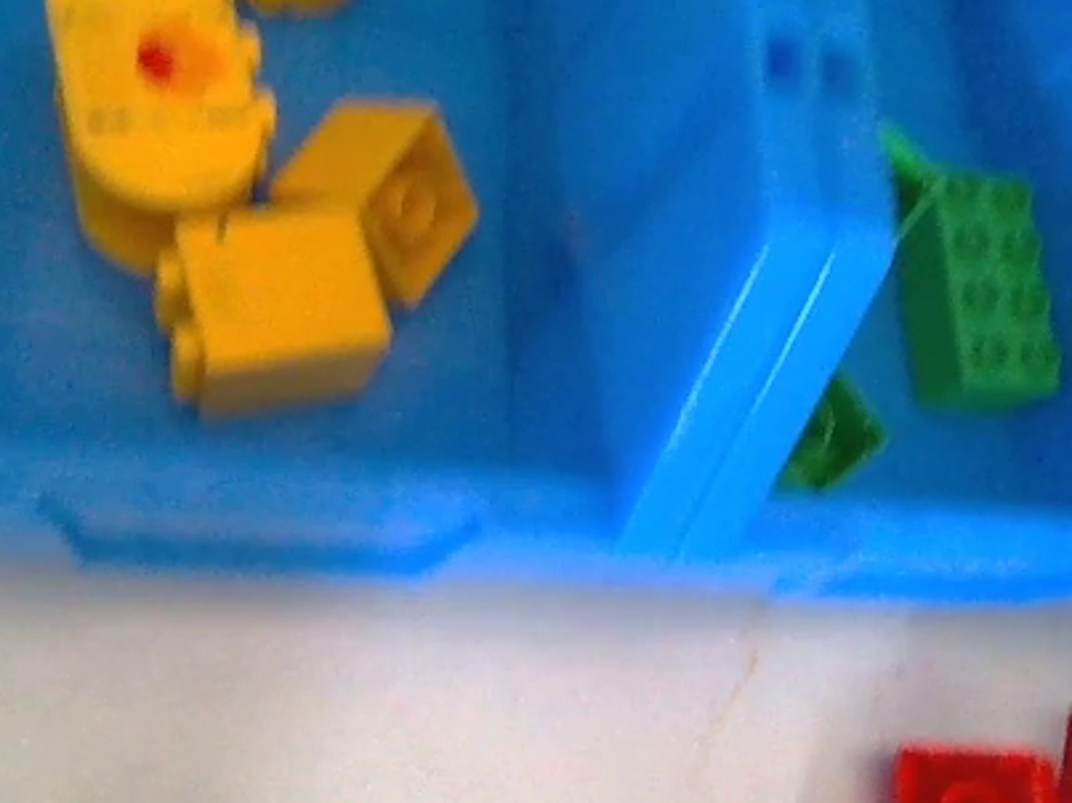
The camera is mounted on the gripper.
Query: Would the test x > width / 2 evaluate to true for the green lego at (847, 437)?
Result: yes
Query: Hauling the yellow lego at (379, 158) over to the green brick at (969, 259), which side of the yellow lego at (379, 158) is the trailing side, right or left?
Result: left
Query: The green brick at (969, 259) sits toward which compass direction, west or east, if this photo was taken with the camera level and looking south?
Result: west
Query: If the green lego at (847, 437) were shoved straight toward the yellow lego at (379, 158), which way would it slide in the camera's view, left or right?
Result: left
